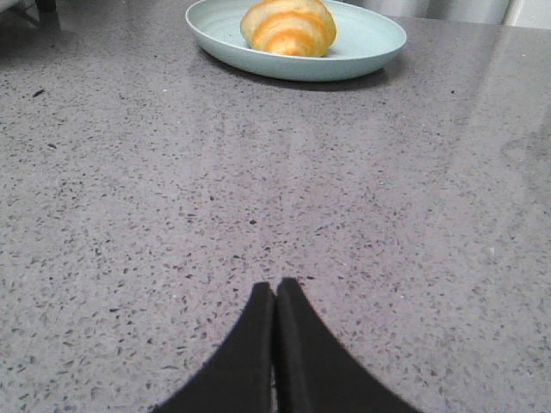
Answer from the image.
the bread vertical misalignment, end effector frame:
7.9 cm up.
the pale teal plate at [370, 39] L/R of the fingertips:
Right.
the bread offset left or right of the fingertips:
1.7 cm to the right.
